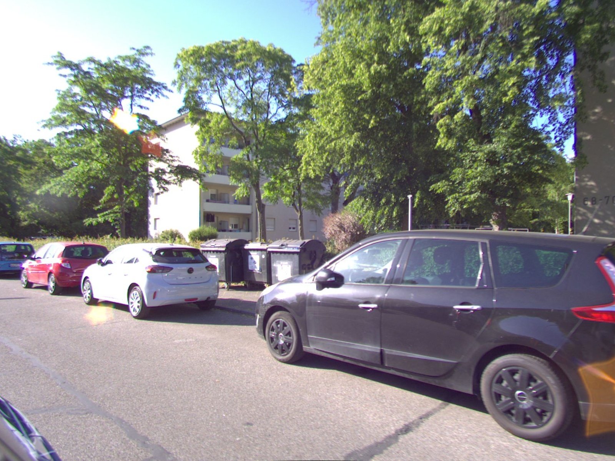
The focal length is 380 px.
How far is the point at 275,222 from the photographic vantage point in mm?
42922

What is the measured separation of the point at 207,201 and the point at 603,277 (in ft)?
123

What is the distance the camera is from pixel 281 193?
28438 millimetres

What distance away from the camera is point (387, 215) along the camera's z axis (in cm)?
1374

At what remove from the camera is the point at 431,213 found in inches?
592

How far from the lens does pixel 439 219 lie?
16.2 meters

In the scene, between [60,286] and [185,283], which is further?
[60,286]

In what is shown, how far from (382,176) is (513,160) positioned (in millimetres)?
5534

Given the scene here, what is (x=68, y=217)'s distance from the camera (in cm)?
4596

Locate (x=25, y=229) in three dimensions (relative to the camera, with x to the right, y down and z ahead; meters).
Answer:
(-35.38, -0.15, 49.43)

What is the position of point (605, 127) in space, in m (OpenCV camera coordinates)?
(11.40, -3.84, 14.30)

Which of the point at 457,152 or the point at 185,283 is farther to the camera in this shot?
the point at 457,152

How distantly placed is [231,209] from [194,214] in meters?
3.81

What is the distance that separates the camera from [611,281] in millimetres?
2684

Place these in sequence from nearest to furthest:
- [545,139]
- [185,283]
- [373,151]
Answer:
[185,283], [545,139], [373,151]

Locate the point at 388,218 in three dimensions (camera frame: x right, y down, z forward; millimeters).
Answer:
(3024, -422, 14223)

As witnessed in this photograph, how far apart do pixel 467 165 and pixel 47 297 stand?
41.5ft

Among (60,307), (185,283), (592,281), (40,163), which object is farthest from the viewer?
(40,163)

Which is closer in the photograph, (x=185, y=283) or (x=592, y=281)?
(x=592, y=281)

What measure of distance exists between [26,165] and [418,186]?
45.6 metres

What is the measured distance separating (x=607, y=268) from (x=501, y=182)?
947 centimetres

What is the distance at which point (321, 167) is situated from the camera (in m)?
14.5

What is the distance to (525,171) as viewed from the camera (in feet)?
34.5
